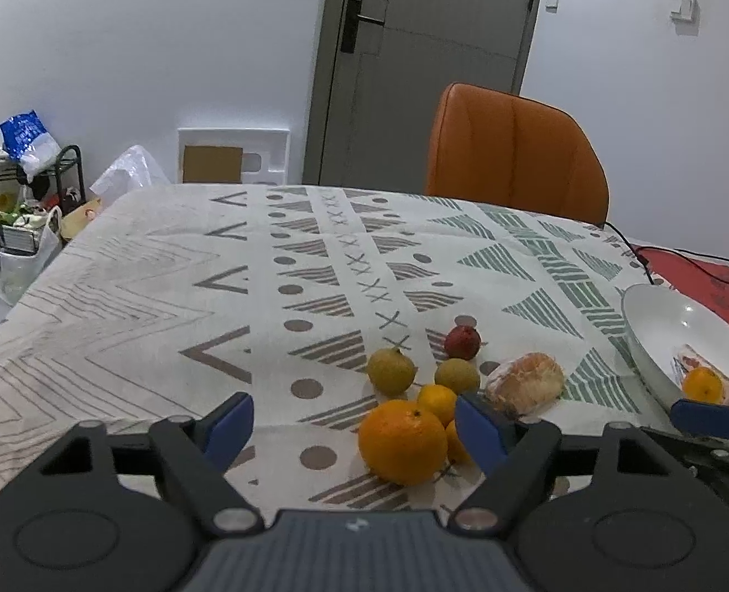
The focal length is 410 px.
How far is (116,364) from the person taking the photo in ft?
0.69

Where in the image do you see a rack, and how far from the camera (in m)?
(58, 174), 1.240 m

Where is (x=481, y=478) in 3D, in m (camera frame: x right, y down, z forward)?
(0.062, 0.096, 0.195)

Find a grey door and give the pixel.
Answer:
(433, 43)

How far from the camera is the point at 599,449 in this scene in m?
0.08

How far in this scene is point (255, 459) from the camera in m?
0.19

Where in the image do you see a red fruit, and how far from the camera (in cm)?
(462,341), 26.7 cm

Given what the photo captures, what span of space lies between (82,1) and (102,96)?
45.7cm

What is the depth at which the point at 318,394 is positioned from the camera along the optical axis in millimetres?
230

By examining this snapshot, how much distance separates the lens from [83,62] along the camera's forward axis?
3.884ft

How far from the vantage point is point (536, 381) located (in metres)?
0.25

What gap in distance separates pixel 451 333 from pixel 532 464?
0.651ft

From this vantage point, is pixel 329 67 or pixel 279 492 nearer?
pixel 279 492

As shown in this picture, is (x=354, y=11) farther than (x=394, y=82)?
No

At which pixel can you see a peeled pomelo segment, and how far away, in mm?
(525,382), 242 mm

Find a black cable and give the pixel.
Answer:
(636, 255)

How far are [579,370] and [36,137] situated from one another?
190.4 cm

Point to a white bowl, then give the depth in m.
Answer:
[654,314], 0.333 m

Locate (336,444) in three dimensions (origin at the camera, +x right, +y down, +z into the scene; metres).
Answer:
(-0.014, 0.077, 0.202)

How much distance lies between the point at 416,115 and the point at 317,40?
51.6 centimetres

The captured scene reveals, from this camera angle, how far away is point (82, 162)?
1.41m

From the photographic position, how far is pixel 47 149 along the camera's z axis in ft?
4.05

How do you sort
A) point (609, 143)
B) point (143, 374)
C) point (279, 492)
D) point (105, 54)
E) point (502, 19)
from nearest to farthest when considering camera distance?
point (279, 492) < point (143, 374) < point (609, 143) < point (105, 54) < point (502, 19)
